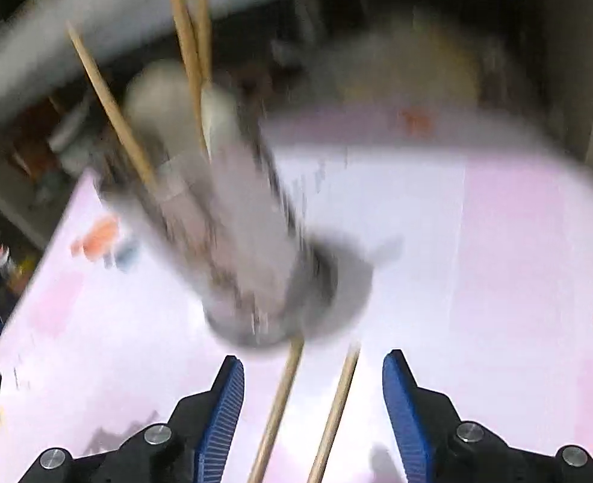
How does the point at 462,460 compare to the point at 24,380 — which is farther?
the point at 24,380

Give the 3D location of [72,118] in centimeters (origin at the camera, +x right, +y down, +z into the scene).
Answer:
(-57.4, -32.6, 78.9)

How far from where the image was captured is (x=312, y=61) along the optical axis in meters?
0.543

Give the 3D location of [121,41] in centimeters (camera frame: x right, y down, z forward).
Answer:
(-20.1, -23.2, 34.7)

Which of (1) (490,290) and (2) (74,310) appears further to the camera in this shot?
(2) (74,310)

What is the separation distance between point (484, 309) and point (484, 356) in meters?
0.035

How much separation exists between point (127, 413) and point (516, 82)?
1.964ft

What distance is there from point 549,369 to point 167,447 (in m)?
0.234

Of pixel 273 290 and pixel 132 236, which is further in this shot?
pixel 132 236

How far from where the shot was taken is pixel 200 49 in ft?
0.531

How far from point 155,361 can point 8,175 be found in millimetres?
997

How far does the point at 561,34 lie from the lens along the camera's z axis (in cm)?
32.8

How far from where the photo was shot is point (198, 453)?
71 mm

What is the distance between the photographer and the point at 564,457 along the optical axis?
0.056 m

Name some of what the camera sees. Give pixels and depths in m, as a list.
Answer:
- holder [253, 260]: 0.212 m
- pink table [524, 236]: 0.257 m

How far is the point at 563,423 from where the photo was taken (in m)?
0.167

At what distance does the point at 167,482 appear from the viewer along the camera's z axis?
2.49 inches

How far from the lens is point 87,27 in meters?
0.284
